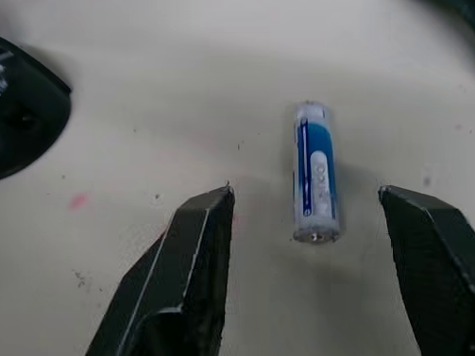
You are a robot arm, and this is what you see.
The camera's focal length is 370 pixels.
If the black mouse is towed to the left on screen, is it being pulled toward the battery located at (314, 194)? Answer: no
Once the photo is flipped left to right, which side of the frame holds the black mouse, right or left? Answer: right
